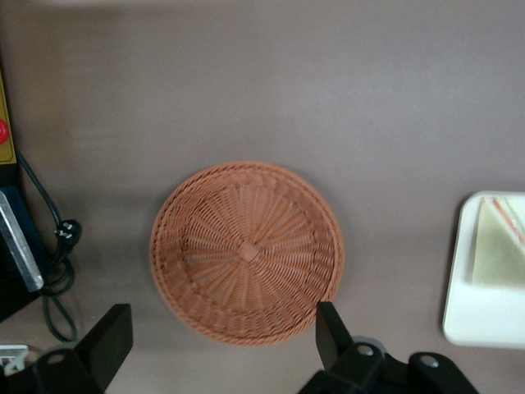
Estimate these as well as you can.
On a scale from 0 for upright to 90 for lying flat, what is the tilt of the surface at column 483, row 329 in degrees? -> 89
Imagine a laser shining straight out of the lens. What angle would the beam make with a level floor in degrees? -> 80
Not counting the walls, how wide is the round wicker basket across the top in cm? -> 27.4
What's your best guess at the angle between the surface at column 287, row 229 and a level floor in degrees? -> 1
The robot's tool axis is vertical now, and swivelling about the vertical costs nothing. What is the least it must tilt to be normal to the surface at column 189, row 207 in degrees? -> 48
